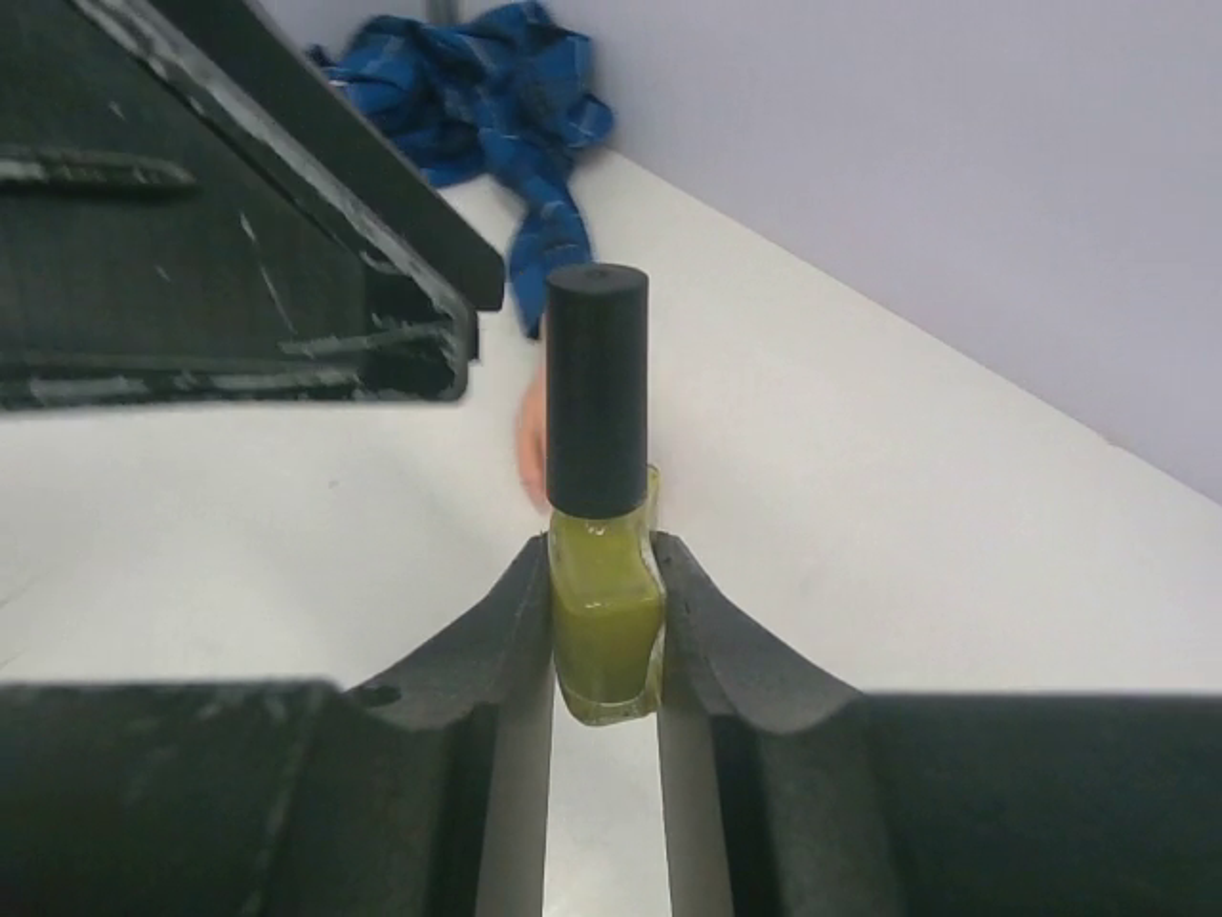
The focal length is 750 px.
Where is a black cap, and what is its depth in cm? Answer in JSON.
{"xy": [596, 300], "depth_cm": 10.1}
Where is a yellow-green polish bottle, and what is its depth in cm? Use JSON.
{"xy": [608, 593], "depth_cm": 11.3}
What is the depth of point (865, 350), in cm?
61.6
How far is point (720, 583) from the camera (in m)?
0.50
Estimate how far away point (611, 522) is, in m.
0.12
